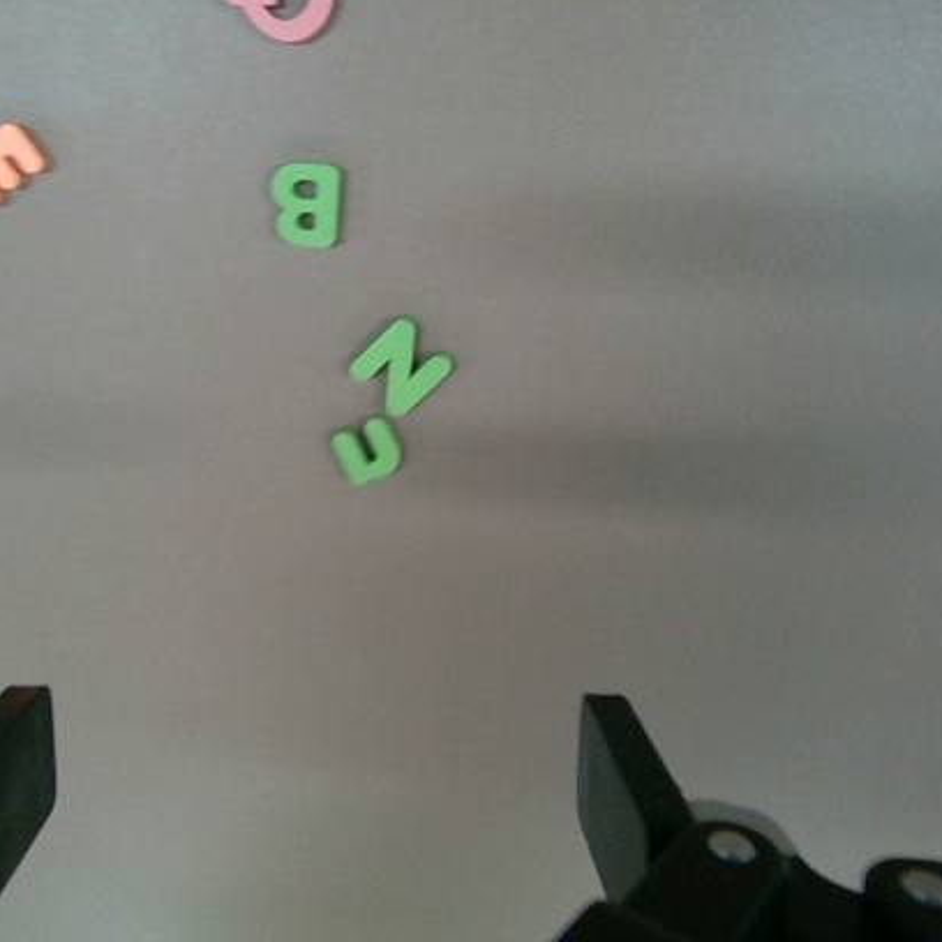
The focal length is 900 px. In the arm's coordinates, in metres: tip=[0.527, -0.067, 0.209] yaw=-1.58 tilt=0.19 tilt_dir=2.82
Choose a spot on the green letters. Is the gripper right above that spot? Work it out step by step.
Green letters: at (395, 365)
Where the gripper would land: (378, 414)
Error right in the image ~ 0.008 m
Error up in the image ~ 0.021 m
Image right, in the arm's axes = (cos(yaw), sin(yaw)) = (cos(-1.58), sin(-1.58)) = (-0.009, -1.000)
Image up, in the arm's axes = (-sin(yaw), cos(yaw)) = (1.000, -0.009)
Move = error right * image right + error up * image up = 0.008 * (-0.009, -1.000) + 0.021 * (1.000, -0.009) = (0.021, -0.008) m
New position = tip + move = (0.527, -0.067) + (0.021, -0.008) = (0.548, -0.075) m
Length of the move = sqrt(0.021**2 + (-0.008)**2) = 0.022 m
Lined up (within 0.02 m)? 0.022 >= 0.02, so no
